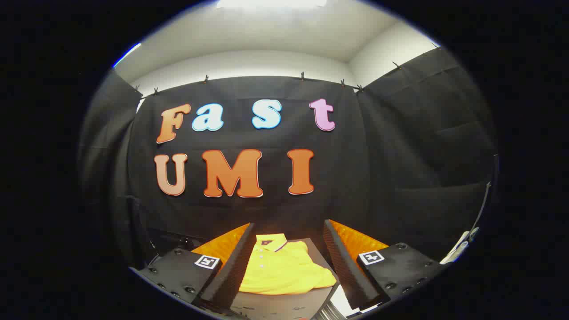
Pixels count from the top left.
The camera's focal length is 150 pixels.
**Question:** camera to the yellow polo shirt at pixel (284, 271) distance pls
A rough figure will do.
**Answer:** About 10 inches

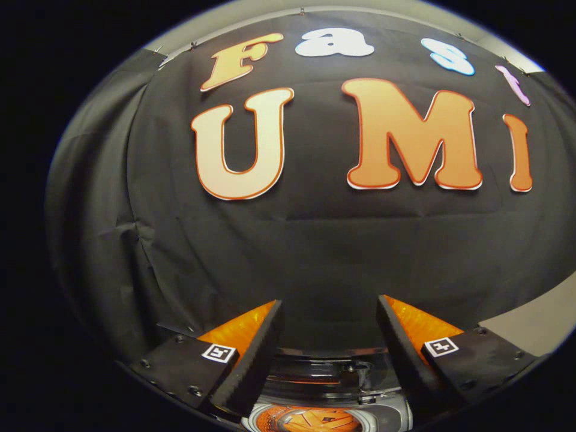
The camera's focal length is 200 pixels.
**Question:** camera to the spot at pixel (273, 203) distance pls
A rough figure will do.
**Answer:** About 18 inches

